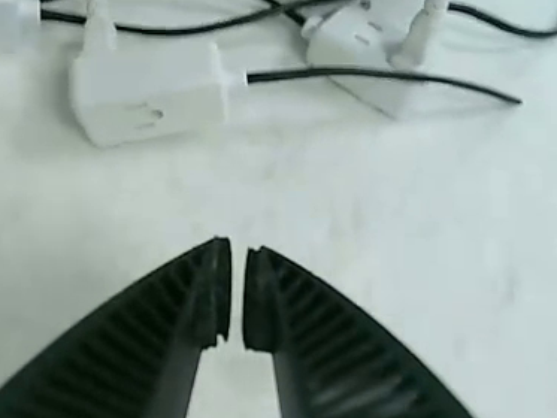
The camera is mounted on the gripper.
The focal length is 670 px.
**Question:** The surface at (75, 315) is it farther from camera than the surface at (318, 103)? (yes/no)
**Answer:** no

**Question:** I'd like the distance from the camera to the surface at (55, 145).
**Answer:** about 22.1 cm

**Question:** In this picture, how far from the camera is the surface at (465, 161)?
**Answer:** about 25.1 cm

**Question:** Depth to the surface at (127, 94), please.
**Answer:** about 20.9 cm

**Question:** In this picture, how far from the camera is the surface at (441, 215)?
**Answer:** about 23.5 cm

**Question:** Camera distance of the surface at (136, 115)?
**Answer:** about 21.5 cm

